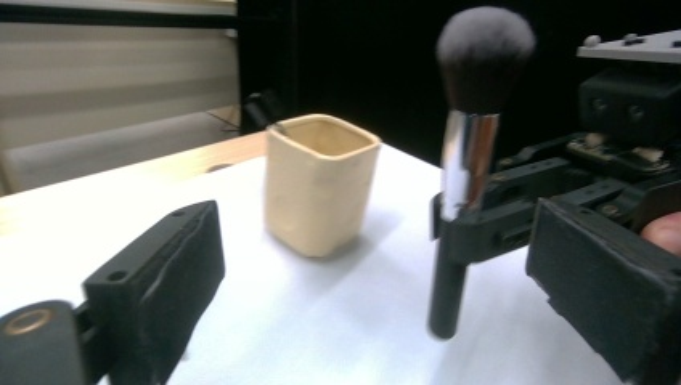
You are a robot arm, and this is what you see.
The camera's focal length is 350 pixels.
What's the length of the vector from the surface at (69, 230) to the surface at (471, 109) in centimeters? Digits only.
34.5

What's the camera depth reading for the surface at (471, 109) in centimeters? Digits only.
14.1

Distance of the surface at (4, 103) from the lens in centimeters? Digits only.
109.2

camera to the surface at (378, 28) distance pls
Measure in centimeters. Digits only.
101.8

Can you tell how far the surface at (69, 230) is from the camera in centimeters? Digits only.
30.8

